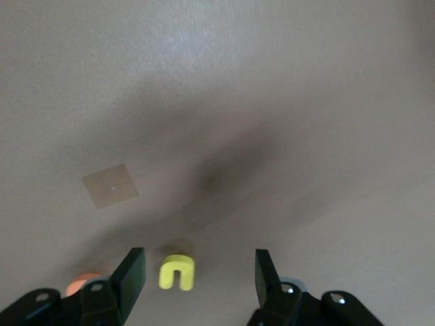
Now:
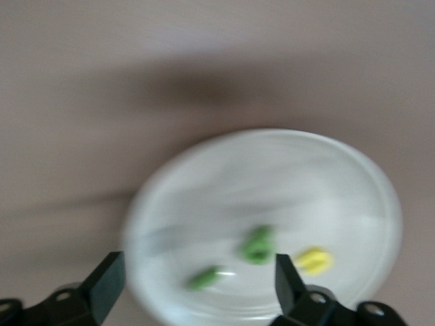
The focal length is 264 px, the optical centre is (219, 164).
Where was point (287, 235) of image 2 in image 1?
out of view
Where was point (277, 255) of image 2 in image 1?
on the gripper
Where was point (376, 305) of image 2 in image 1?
on the gripper
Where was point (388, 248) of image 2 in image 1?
out of view
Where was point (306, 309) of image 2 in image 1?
on the gripper
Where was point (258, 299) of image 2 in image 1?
out of view
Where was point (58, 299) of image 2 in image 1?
on the gripper
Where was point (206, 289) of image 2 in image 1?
out of view
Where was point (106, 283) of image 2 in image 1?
on the gripper
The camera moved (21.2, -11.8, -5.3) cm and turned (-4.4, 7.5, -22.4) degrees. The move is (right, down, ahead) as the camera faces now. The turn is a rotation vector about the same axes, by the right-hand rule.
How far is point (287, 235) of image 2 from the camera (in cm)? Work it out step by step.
In image 1: out of view, so can't triangulate
Depth ~ 21.4 cm
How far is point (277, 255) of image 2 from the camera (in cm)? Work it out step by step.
In image 1: it moves with the camera, so can't triangulate
Depth ~ 14.2 cm
